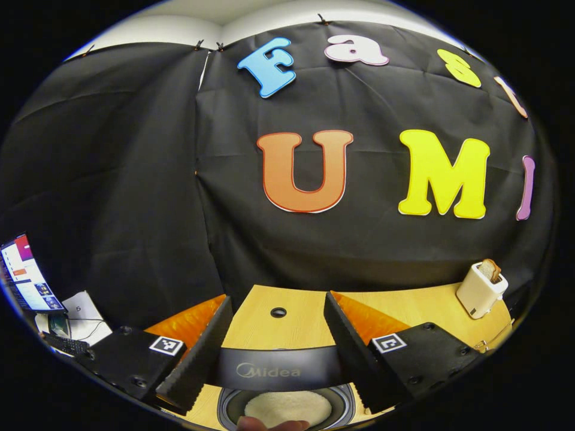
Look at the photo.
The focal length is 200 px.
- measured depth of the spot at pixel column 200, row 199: 0.719 metres
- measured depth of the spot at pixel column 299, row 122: 0.549 metres
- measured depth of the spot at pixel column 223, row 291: 0.853 metres
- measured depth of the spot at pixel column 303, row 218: 0.604 metres
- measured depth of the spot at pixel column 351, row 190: 0.537 metres
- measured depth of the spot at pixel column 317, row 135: 0.539 metres
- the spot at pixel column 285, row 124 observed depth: 0.569 metres
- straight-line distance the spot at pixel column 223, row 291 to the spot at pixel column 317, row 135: 0.882 metres
